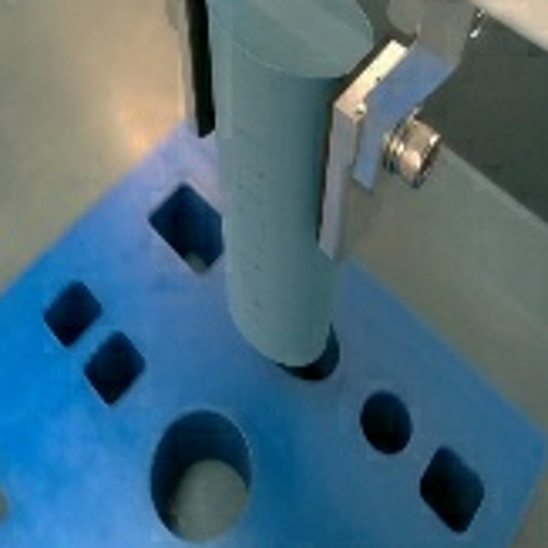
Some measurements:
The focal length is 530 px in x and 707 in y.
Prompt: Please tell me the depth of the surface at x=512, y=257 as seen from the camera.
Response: 339 mm

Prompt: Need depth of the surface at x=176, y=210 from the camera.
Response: 300 mm

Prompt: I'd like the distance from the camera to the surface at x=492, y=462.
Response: 230 mm

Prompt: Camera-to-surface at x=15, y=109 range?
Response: 383 mm

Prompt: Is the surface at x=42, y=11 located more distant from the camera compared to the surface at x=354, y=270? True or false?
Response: true

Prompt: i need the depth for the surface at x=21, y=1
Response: 439 mm

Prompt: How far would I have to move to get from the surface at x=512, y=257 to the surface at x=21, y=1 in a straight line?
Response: 418 mm

